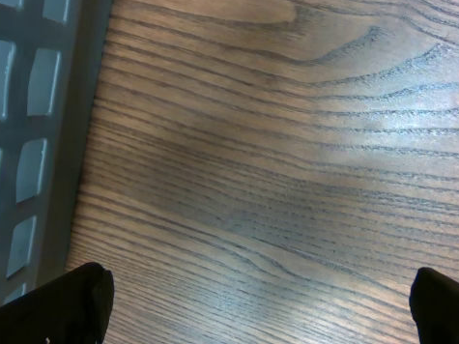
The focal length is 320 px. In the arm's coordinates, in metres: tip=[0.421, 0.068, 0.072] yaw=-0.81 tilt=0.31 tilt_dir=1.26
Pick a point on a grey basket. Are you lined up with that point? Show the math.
Grey basket: at (25, 40)
Spot straight below the gripper: (277, 208)
Error right in the picture ≈ -0.080 m
Error up in the picture ≈ 0.074 m
Picture right, in the arm's axes = (cos(yaw), sin(yaw)) = (cos(-0.81), sin(-0.81)) = (0.689, -0.724)
Picture up, in the arm's axes = (-sin(yaw), cos(yaw)) = (0.724, 0.689)
Move = error right × picture right + error up × picture up = -0.080 × (0.689, -0.724) + 0.074 × (0.724, 0.689) = (-0.002, 0.109) m
New position = tip + move = (0.421, 0.068) + (-0.002, 0.109) = (0.419, 0.177) m
Distance to move = √((-0.002)² + 0.109²) = 0.109 m
Lined up (within 0.02 m)? 0.109 ≥ 0.02, so no
